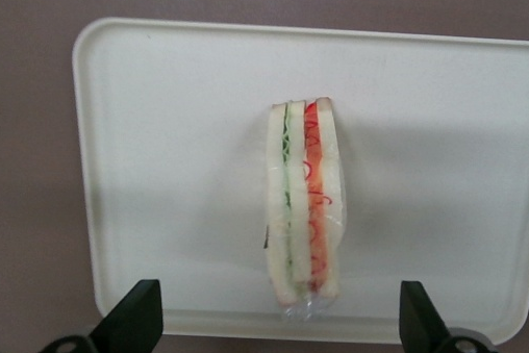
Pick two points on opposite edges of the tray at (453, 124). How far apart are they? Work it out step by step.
Physical size ≈ 26.6 cm
Edges: (309, 340), (327, 30)
Apparent size = √((327 − 309)² + (340 − 30)²) = 311 px
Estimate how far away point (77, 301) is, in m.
0.36
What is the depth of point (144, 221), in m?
0.34
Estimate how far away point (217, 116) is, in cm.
31.3
